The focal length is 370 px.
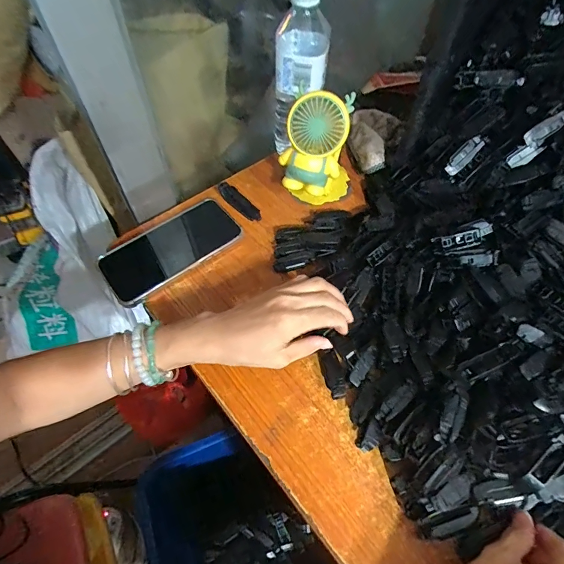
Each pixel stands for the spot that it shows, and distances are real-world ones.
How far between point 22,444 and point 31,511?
0.479m

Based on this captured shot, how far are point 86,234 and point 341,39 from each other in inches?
29.69

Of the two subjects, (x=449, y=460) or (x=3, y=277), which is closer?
(x=449, y=460)

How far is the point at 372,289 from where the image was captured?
408 millimetres

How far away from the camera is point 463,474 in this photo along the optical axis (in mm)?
303

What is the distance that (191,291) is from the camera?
1.396 ft

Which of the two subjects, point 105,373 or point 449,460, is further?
point 105,373

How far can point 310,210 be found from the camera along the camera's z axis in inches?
19.70

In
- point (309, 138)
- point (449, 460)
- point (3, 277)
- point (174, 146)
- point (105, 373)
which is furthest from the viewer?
point (3, 277)

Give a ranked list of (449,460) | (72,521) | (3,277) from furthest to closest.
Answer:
(3,277) → (72,521) → (449,460)

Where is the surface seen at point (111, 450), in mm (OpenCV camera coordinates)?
(-391, 387, 844)

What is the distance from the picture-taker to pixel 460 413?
1.008 ft

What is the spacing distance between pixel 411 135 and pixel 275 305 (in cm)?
28.7

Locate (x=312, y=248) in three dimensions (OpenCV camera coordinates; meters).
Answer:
(0.036, -0.040, 0.439)

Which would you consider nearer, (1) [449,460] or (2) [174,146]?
(1) [449,460]

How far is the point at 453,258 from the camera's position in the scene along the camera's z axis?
0.376 m

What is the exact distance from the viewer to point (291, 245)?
0.446 metres

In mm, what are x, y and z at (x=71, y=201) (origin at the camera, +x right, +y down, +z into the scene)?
(-371, -141, 648)

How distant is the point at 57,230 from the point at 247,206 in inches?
13.81

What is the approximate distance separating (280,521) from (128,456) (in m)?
0.378

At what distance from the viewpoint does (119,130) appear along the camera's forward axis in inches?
26.41

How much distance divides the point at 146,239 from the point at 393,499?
0.382m

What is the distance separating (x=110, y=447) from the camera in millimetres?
844
